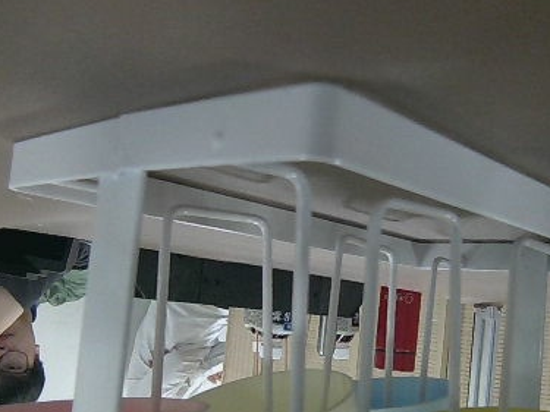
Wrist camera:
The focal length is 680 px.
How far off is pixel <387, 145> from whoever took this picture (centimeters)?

~13.4 cm

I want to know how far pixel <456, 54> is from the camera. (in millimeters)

~107 mm

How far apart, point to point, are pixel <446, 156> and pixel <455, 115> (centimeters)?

~1.5 cm

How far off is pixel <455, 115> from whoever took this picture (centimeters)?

~13.7 cm

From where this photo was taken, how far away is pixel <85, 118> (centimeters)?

~17.4 cm

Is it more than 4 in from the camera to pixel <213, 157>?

yes

